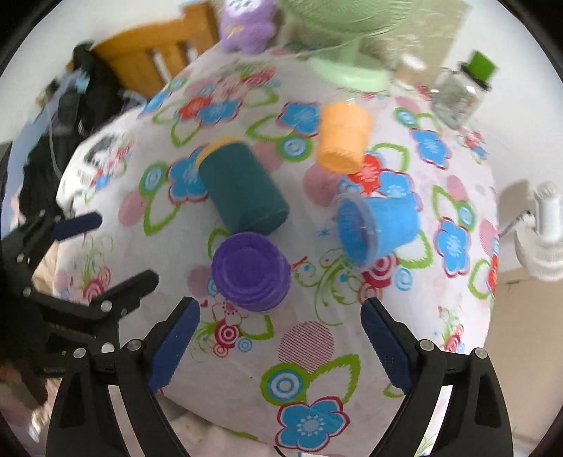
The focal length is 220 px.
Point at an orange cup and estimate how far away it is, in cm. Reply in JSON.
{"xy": [347, 124], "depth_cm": 21.2}
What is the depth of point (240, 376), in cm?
20.1
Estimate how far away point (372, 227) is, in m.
0.166
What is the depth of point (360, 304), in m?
0.219
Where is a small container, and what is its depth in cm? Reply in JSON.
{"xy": [251, 273], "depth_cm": 15.4}
